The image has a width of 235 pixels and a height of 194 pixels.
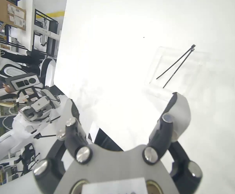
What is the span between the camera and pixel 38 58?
2.075 metres

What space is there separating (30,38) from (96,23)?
132.5 cm

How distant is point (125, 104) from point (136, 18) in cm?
26.7

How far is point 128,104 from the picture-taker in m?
0.288

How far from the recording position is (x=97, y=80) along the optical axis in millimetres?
370

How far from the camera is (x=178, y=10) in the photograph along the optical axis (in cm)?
19.5

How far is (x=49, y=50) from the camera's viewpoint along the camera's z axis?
6.653 ft

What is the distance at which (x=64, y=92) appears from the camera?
545mm

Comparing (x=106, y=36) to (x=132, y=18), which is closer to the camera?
(x=132, y=18)

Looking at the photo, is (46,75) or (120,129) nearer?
(120,129)

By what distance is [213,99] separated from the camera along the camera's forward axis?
0.561 ft

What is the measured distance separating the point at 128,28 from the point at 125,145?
0.385 metres

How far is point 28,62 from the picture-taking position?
1.930 m

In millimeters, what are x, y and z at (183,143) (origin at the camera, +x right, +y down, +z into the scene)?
(158, 110, 204)

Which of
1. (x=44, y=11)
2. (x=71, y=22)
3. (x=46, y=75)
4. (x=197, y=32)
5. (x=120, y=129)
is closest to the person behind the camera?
(x=197, y=32)

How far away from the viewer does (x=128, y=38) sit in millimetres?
275

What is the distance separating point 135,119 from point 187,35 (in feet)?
0.817

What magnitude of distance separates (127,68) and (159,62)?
9.6 centimetres

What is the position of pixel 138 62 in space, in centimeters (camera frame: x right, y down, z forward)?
(6.8, -10.7, 26.2)

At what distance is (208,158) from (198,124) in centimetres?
7.2

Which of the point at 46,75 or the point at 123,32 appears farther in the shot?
the point at 46,75

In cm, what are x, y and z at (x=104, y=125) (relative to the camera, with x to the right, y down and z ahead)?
(-5.1, 11.4, 35.8)

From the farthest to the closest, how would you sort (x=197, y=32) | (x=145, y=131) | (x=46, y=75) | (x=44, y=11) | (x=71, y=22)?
1. (x=44, y=11)
2. (x=46, y=75)
3. (x=71, y=22)
4. (x=145, y=131)
5. (x=197, y=32)
